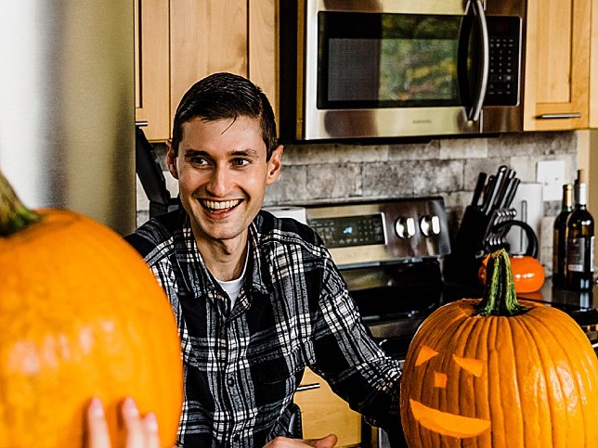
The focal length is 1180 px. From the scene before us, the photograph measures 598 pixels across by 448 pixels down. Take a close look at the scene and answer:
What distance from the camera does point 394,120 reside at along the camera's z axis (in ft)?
11.9

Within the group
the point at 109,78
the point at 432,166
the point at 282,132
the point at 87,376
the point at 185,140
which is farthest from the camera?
the point at 432,166

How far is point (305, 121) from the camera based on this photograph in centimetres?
342

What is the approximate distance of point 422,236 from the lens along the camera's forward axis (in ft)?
13.3

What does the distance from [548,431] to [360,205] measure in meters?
2.33

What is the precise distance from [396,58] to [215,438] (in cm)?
171

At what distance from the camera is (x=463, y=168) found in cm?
427

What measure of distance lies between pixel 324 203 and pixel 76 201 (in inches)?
53.5

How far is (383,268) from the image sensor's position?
3965 mm

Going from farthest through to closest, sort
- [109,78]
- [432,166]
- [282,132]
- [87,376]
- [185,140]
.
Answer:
[432,166] → [282,132] → [109,78] → [185,140] → [87,376]

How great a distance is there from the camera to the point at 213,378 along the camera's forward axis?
228 cm

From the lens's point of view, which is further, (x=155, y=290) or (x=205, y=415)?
(x=205, y=415)

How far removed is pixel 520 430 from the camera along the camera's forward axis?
1600 mm

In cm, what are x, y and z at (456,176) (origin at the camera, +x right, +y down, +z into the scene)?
(55, -17, 424)

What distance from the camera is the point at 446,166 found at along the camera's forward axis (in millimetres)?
4212

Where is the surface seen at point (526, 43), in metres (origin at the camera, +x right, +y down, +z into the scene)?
(0.74, -0.60, 3.97)

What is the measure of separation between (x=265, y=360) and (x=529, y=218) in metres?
2.30

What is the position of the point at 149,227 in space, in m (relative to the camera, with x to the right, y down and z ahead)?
(-0.30, 0.01, 2.35)

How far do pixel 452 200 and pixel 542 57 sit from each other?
1.89 feet

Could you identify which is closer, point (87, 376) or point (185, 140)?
point (87, 376)

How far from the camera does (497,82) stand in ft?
12.8

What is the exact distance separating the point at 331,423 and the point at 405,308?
0.56 m
